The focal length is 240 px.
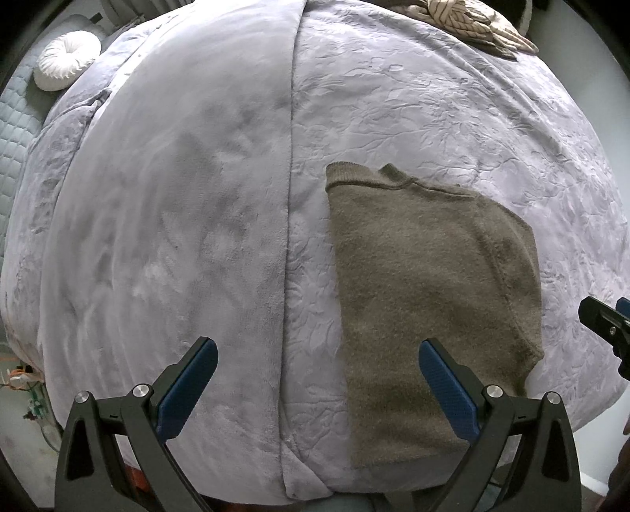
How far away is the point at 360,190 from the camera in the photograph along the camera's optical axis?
0.228m

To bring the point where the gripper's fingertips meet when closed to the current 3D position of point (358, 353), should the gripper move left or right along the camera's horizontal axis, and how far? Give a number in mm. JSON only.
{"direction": "right", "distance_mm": 37}

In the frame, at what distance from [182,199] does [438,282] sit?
0.291 m

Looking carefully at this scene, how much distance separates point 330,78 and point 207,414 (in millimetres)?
487

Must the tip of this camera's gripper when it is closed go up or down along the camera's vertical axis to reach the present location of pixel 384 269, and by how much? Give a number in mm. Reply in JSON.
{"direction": "up", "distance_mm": 33}

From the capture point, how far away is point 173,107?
28.1cm

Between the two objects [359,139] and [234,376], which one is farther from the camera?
[359,139]

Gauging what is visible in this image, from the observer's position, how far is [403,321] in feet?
0.630

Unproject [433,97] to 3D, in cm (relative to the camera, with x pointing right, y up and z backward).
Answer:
(17.9, 25.9, -27.1)

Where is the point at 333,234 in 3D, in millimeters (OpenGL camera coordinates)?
(17, 31, -227)

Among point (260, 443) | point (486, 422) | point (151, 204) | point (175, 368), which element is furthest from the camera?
point (151, 204)

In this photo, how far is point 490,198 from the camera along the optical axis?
0.791ft

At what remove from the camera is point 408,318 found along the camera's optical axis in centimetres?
19.2

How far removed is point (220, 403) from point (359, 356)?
159mm

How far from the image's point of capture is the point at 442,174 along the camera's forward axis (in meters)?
0.253

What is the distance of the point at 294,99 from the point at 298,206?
0.579 feet

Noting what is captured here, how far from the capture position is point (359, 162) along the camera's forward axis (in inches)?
10.43

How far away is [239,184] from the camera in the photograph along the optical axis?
0.261 m

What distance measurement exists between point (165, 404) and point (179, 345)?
0.660ft

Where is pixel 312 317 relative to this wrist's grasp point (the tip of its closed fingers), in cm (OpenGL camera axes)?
(-0.4, -1.5, -10.9)

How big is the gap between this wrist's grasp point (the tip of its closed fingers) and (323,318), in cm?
11.0

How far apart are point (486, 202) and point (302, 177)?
8.36 inches

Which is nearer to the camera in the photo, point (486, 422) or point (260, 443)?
point (486, 422)

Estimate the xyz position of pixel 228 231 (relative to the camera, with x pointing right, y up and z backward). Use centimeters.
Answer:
(-9.5, 3.9, -25.1)

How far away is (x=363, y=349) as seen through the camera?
0.196 m

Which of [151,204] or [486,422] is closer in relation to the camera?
[486,422]

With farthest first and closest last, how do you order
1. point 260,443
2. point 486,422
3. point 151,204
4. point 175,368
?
point 151,204 → point 260,443 → point 175,368 → point 486,422
